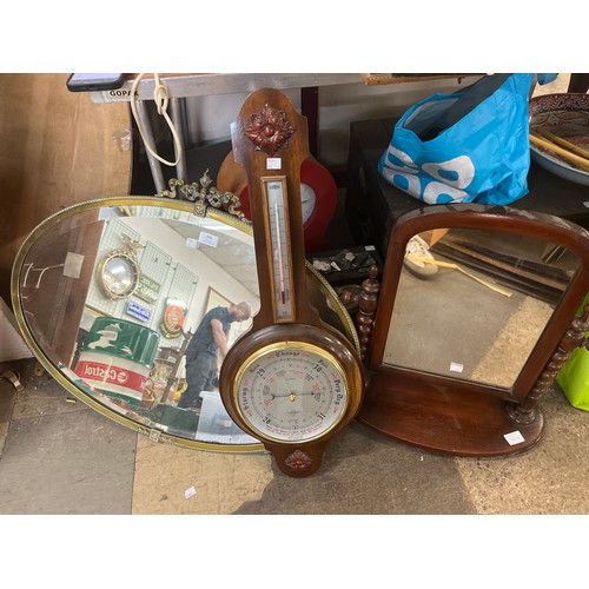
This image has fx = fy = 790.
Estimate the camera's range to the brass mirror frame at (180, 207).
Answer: 1.63 m from the camera.
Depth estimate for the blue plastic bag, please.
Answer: Estimated at 1.72 m.
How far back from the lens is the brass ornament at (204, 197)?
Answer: Estimated at 1.61 m.
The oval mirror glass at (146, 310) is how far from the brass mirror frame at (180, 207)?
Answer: Straight line: 0.28 m.
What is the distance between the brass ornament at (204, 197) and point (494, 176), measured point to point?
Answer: Straight line: 0.66 m.
